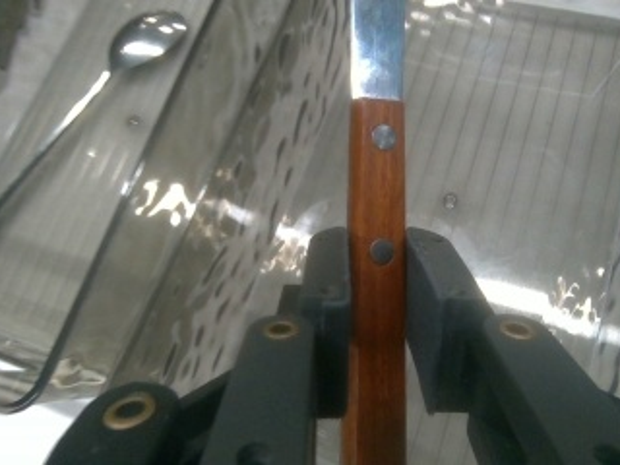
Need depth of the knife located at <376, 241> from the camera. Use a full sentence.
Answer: Along the camera's viewing axis, the knife located at <376, 241> is 8.5 centimetres out.
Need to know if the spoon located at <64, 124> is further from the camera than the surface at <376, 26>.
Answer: yes
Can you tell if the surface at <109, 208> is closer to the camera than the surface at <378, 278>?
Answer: no
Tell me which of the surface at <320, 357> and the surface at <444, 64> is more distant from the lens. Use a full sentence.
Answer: Of the pair the surface at <320, 357> and the surface at <444, 64>, the one farther out is the surface at <444, 64>.
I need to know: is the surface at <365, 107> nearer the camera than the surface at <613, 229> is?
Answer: yes
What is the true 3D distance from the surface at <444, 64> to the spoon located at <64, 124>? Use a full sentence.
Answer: The spoon located at <64, 124> lies at a distance from the surface at <444, 64> of about 21.9 centimetres.
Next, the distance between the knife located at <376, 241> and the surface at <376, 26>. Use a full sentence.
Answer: The straight-line distance between the knife located at <376, 241> and the surface at <376, 26> is 4.7 centimetres.
